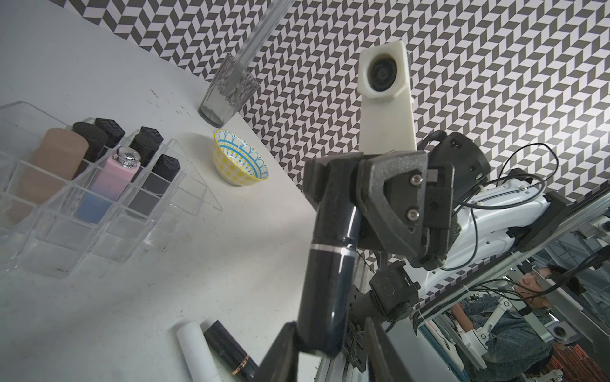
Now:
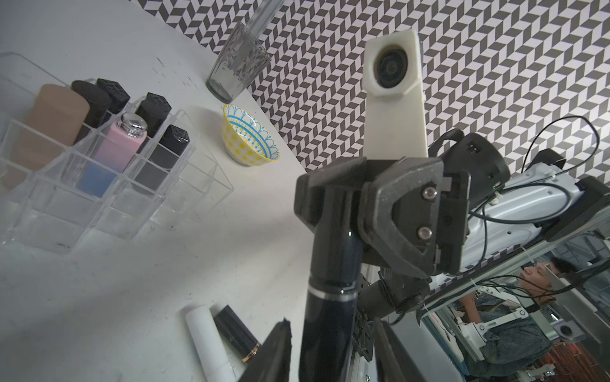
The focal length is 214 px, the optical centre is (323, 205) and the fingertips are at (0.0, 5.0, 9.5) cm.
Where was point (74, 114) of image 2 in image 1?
[75, 152]
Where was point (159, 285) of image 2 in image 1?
[151, 304]
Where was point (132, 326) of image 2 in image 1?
[124, 343]
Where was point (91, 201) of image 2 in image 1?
[88, 228]
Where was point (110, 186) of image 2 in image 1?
[106, 213]
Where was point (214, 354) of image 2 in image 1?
[205, 368]
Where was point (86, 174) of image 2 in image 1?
[84, 203]
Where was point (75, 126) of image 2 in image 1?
[75, 162]
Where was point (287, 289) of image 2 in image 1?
[278, 303]
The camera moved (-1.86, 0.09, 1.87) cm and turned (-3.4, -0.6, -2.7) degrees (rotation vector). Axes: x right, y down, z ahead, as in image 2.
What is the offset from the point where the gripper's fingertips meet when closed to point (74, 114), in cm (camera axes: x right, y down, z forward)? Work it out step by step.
In image 1: (75, 152)
Lens distortion: small, but non-square pixels can throw off triangulation
Depth by eye ≈ 14.3 cm
Right of the camera ≈ -16.6 cm
Down from the camera ≈ -5.7 cm
From the fingertips = (right, down, depth) − fingertips = (-16.6, -5.7, 14.3) − (0.0, 5.0, 9.5) = (-16.6, -10.7, 4.8) cm
Would the fingertips close on that exact spot? no
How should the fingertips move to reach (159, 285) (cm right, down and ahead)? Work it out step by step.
In image 1: (151, 304)
Lens distortion: small
Without the rotation = (151, 304) rotated by (3.4, 0.6, 2.7) degrees = (155, 280)
Disparity in y = 280 − 285 = -5 px, too small to triangulate
Depth by eye ≈ 19.6 cm
Right of the camera ≈ -15.1 cm
Down from the camera ≈ 6.9 cm
From the fingertips = (right, down, depth) − fingertips = (-15.1, 6.9, 19.6) − (0.0, 5.0, 9.5) = (-15.1, 1.9, 10.1) cm
Would the fingertips close on that exact spot? no
